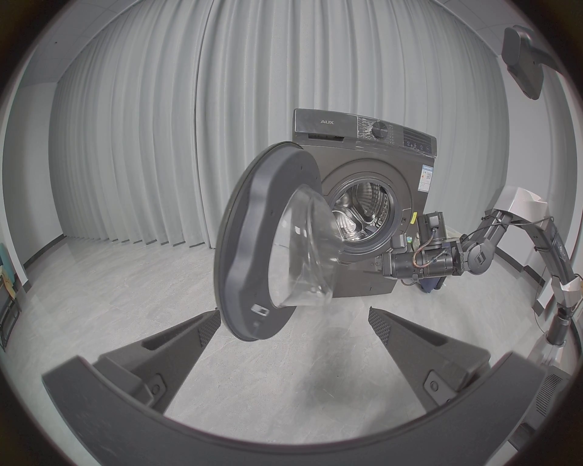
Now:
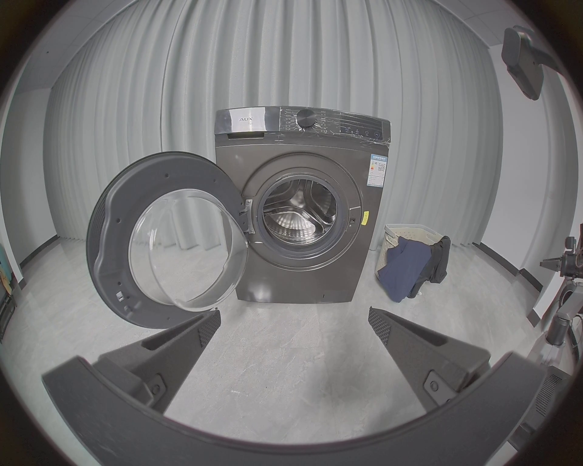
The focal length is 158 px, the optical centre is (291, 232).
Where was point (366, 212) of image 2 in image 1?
[415, 213]
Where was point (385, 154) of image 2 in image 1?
[432, 165]
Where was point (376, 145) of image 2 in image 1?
[427, 158]
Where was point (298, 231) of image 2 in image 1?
[343, 229]
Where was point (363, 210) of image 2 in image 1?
[413, 211]
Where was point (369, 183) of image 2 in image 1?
[419, 188]
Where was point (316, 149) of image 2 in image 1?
[384, 157]
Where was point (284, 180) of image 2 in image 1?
[355, 182]
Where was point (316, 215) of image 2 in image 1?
[358, 215]
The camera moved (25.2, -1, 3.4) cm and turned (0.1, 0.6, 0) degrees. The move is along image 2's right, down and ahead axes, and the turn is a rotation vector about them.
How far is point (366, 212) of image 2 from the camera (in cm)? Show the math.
Match in image 1: (415, 213)
Lens distortion: too large to triangulate
Estimated depth: about 54.5 cm
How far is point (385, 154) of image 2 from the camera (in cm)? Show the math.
Match in image 1: (432, 165)
Lens distortion: too large to triangulate
Estimated depth: about 45.5 cm
